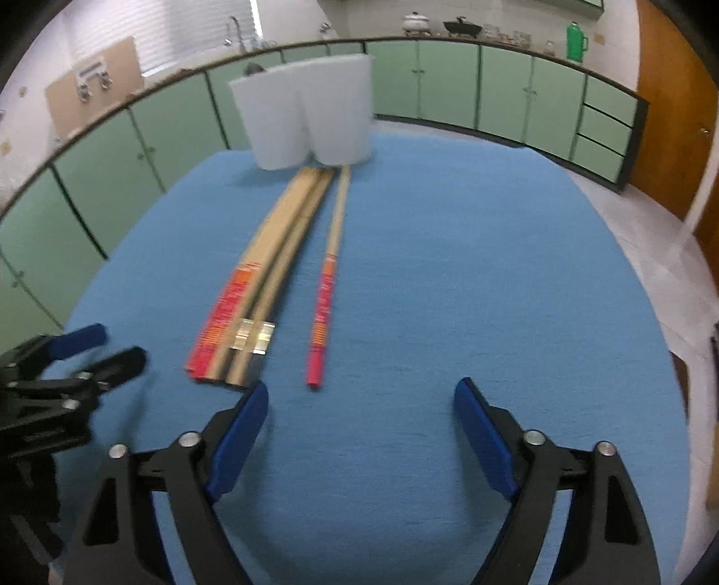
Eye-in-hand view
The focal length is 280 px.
Operator: From this vantage point, how far off is the point at (175, 480) in inches? Round it. Spell it out.
Robot: two inches
Operator: Let me know the depth of the lone red-ended chopstick at (326, 287). (in inches) Round it. Spell it out.
Robot: seven inches
Operator: need distance the lone red-ended chopstick at (326, 287) to the point at (569, 394)
(in inches) Round it. Spell it out.
Robot: six inches
Operator: Compare the point at (562, 445) with the point at (555, 132): which one is closer to the camera?
Robot: the point at (562, 445)
Operator: Range to the point at (517, 411) in inches? Round it. Spell it out.
Robot: four inches
Operator: Which lies at the greater depth: the point at (569, 394) or the point at (528, 112)?
Robot: the point at (528, 112)
Operator: For this image, determine the depth of the point at (488, 308). (in inches) Round it. Spell it out.
Robot: six inches
